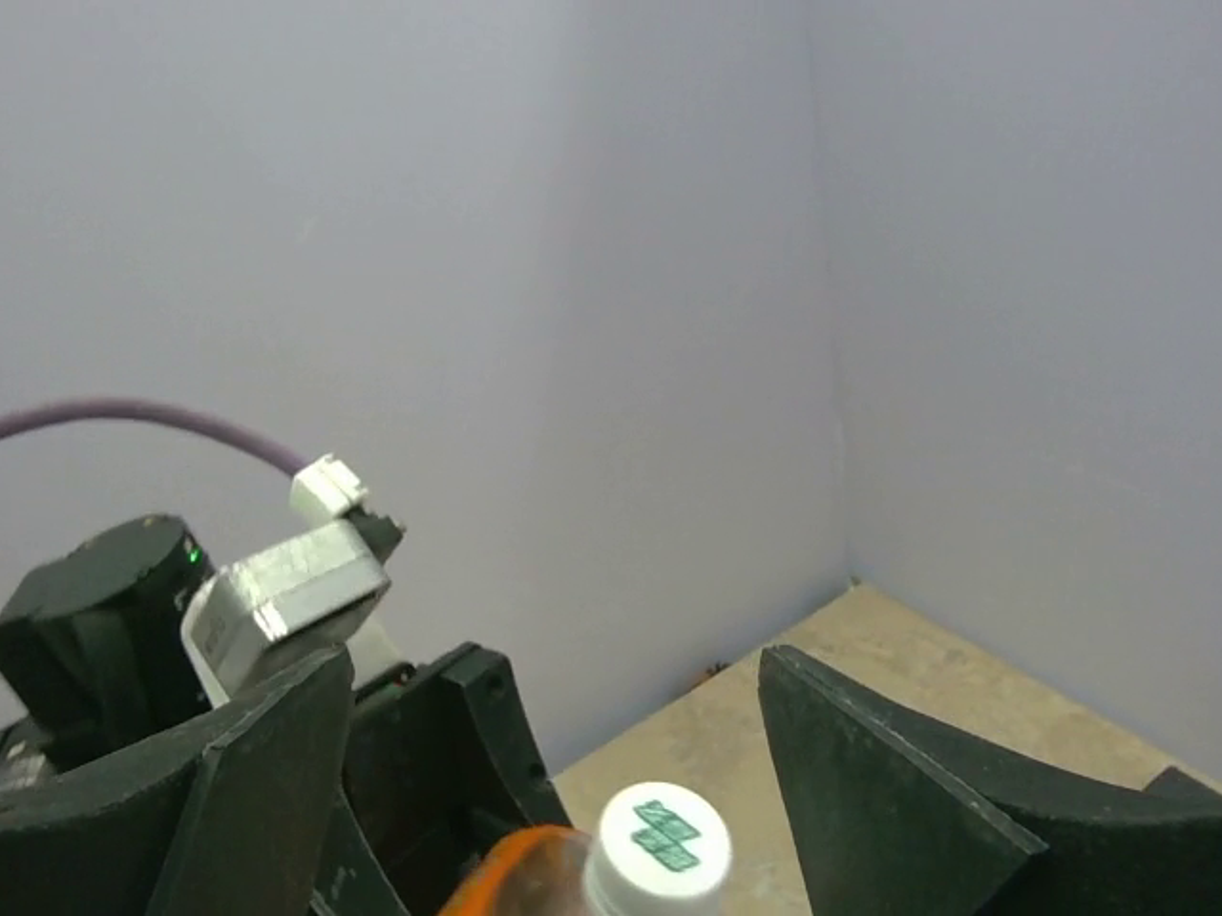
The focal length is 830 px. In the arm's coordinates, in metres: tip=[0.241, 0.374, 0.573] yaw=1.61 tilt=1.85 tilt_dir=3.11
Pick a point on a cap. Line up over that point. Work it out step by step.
Cap: at (661, 844)
Going straight down, the gripper lands at: (620, 886)
Error right in the image ≈ 0.009 m
Error up in the image ≈ 0.010 m
Image right, in the arm's axes = (cos(yaw), sin(yaw)) = (cos(1.61), sin(1.61)) = (-0.039, 0.999)
Image up, in the arm's axes = (-sin(yaw), cos(yaw)) = (-0.999, -0.039)
Move = error right * image right + error up * image up = 0.009 * (-0.039, 0.999) + 0.010 * (-0.999, -0.039) = (-0.010, 0.009) m
Goal = tip + move = (0.241, 0.374) + (-0.010, 0.009) = (0.231, 0.383) m
Distance to move = sqrt((-0.010)^2 + 0.009^2) = 0.013 m
Lined up already (within 0.02 m)? 0.013 < 0.02, so yes
